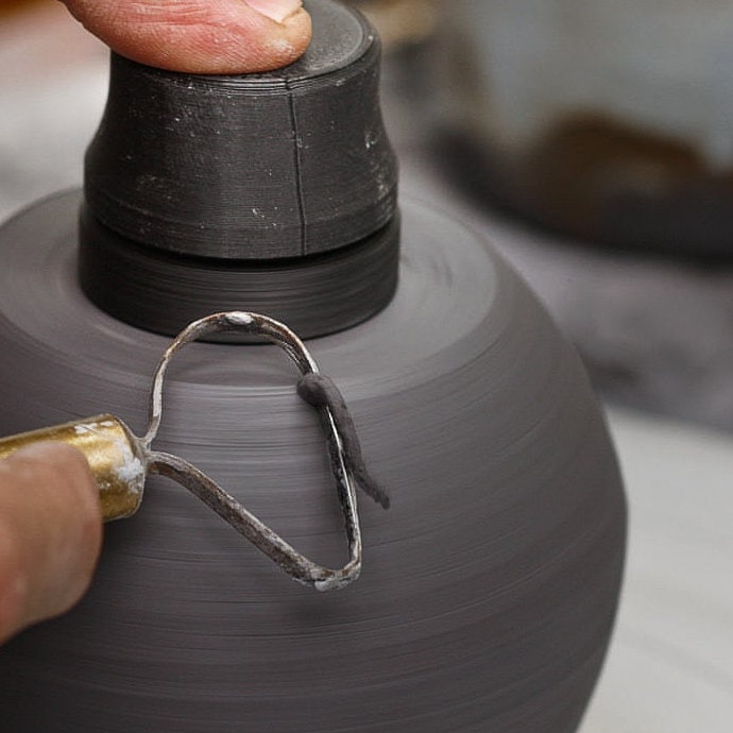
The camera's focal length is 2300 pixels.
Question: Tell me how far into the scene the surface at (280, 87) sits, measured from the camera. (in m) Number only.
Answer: 0.382

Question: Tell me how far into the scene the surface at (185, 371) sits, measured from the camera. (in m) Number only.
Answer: 0.385

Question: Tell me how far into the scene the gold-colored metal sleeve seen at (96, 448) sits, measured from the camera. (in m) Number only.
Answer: 0.354

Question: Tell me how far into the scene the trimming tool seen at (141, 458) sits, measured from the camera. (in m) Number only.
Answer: 0.360

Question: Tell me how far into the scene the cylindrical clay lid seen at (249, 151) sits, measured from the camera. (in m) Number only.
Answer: 0.384

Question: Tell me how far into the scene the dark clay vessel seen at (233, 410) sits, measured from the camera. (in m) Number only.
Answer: 0.377

